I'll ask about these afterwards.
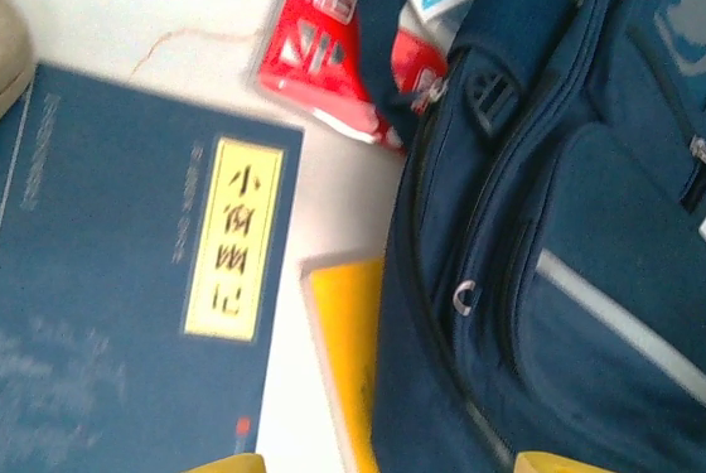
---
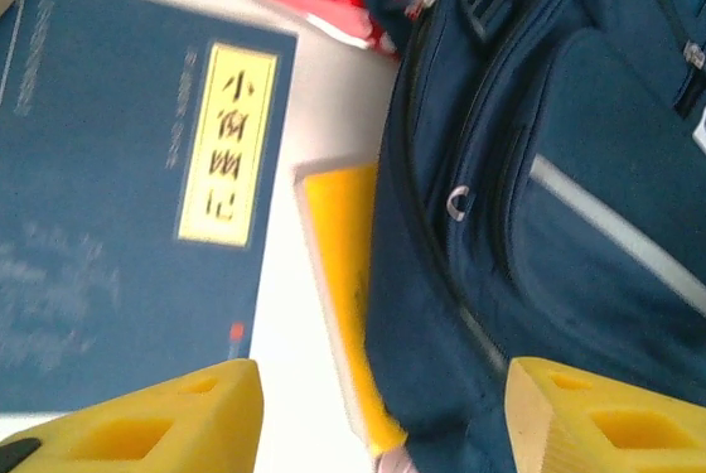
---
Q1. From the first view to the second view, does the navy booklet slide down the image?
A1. no

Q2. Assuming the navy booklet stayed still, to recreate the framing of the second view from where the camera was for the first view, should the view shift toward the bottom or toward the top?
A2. toward the bottom

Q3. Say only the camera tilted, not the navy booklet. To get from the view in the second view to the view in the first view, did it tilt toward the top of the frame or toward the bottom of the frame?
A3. toward the top of the frame

